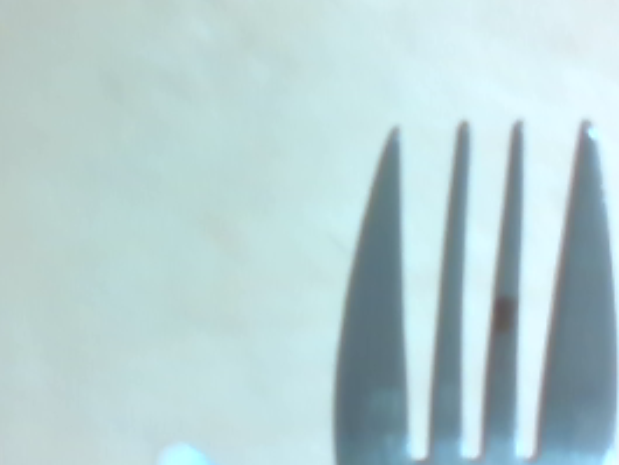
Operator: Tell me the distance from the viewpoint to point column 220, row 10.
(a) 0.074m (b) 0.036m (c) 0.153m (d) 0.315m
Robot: d
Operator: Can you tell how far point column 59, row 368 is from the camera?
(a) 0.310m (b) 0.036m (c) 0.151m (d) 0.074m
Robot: a
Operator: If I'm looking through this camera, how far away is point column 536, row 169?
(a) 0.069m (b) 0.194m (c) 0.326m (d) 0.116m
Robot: c
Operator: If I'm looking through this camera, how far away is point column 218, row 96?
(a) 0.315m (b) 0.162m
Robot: a
